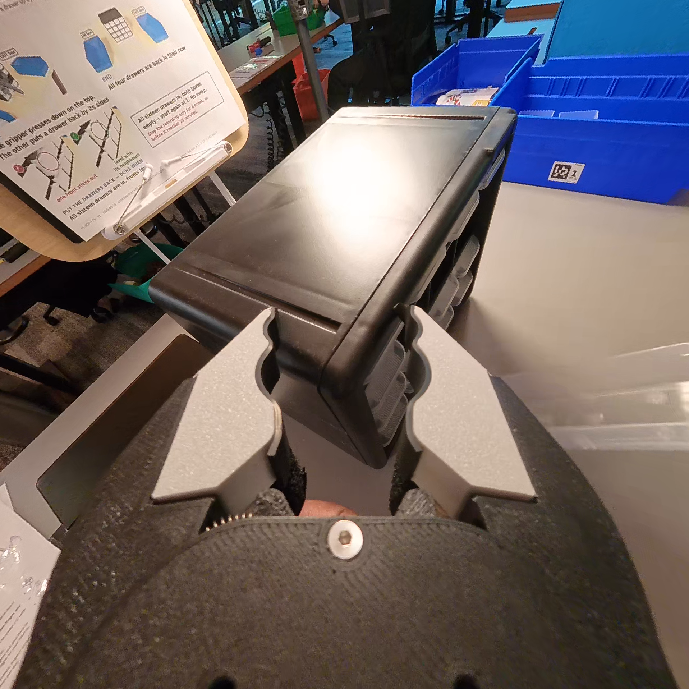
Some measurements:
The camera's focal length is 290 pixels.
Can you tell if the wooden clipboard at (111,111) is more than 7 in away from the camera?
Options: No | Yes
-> Yes
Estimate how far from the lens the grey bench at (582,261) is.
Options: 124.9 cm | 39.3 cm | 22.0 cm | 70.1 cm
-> 39.3 cm
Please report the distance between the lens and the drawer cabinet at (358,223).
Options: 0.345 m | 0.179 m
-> 0.179 m
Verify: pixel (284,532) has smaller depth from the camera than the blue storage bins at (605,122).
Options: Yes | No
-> Yes
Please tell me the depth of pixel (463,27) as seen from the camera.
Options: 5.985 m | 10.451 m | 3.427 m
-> 3.427 m
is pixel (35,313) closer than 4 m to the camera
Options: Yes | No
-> Yes
